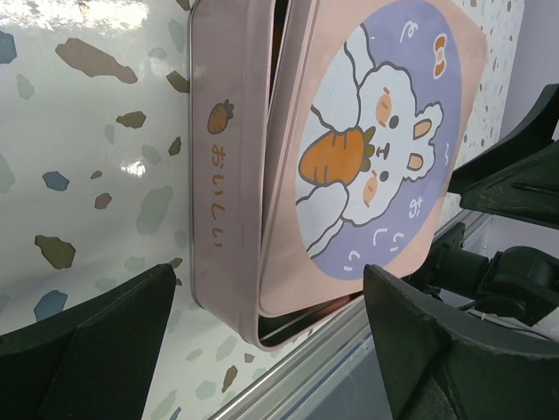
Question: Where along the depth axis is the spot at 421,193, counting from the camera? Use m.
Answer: 0.24 meters

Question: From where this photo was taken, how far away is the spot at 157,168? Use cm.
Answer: 17 centimeters

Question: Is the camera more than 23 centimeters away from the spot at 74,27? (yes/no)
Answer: no

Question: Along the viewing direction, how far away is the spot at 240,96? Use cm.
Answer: 15 centimeters

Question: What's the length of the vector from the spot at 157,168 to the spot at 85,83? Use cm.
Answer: 5 centimeters

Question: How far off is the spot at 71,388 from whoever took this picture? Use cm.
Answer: 8 centimeters

